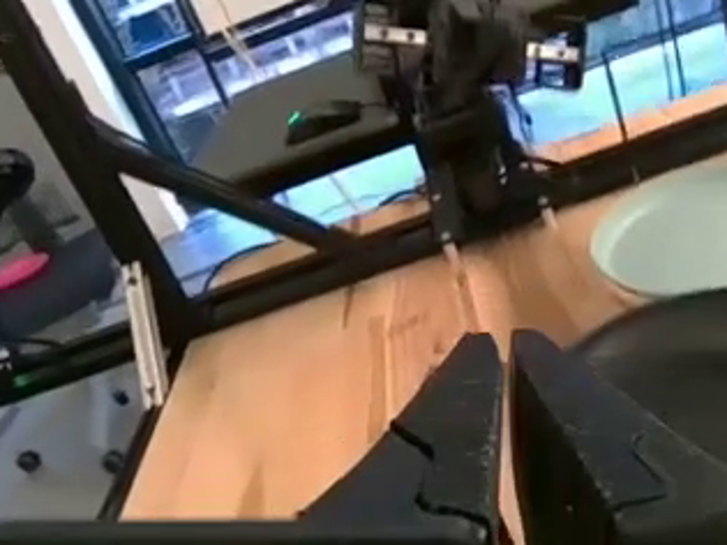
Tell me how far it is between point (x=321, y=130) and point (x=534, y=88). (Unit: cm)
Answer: I'd say 60.4 cm.
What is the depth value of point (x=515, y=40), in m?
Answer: I'd estimate 0.503 m.
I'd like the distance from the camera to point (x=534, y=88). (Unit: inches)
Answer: It's 23.1 in away.
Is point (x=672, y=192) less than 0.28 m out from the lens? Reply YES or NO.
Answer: NO
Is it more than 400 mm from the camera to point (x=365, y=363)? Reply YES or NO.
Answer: YES
